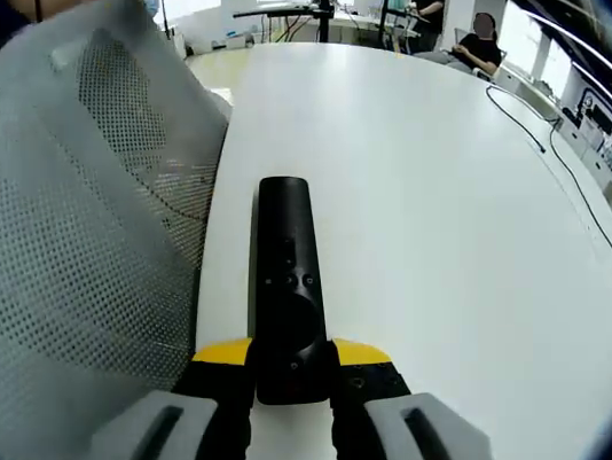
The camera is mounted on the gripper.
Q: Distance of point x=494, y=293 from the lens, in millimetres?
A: 142 mm
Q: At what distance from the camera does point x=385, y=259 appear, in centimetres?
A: 15.9 cm
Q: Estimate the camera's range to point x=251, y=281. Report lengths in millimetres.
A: 148 mm
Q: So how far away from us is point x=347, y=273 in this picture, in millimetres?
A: 153 mm
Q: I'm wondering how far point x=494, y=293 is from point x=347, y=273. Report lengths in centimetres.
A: 12.5 cm
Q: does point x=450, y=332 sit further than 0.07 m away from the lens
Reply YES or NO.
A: YES
